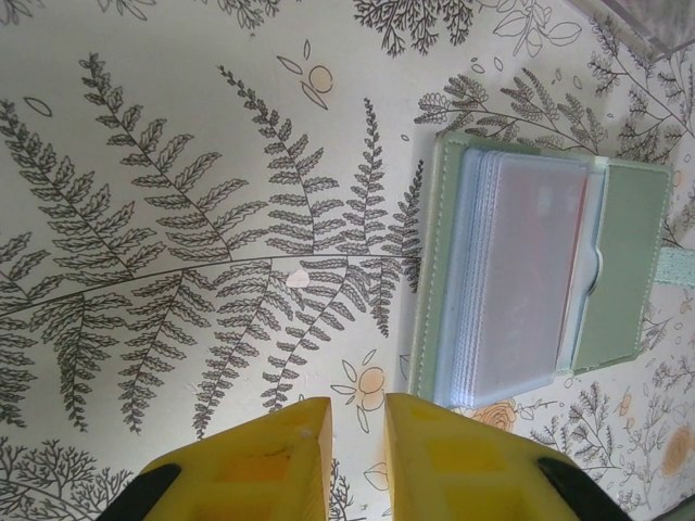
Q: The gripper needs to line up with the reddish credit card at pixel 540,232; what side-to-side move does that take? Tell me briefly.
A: I'd say 70 mm to the right.
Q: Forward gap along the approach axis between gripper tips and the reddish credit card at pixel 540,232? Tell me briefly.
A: 80 mm.
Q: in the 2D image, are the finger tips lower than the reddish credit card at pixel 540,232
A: Yes.
